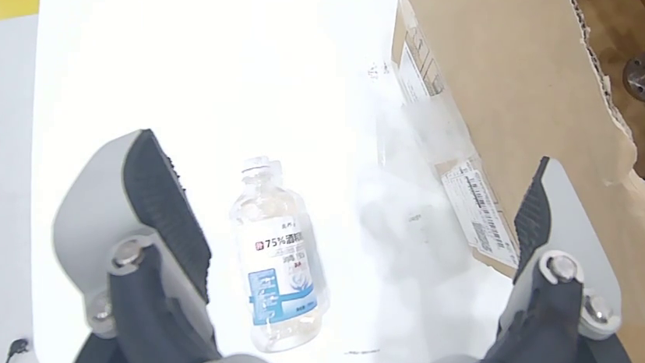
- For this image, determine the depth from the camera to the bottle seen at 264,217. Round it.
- approximately 35 centimeters
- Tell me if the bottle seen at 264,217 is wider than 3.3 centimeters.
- yep
